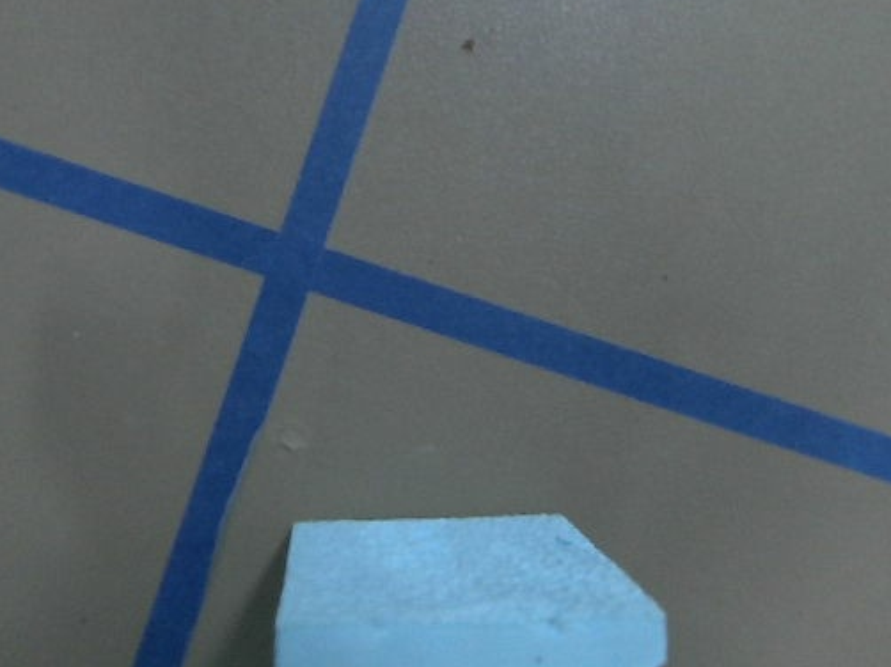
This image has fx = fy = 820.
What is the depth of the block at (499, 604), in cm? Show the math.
Actual span ≈ 5.9 cm
Endpoints: (281, 604), (655, 604)
Span in the image = 655 - 281 = 374 px
Distance from the camera = focal length * actual span / span in the image = 820 * 5.9 / 374 = 12.9 cm
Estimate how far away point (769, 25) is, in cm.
18.4
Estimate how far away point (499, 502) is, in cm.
18.0
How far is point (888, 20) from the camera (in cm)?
18.6
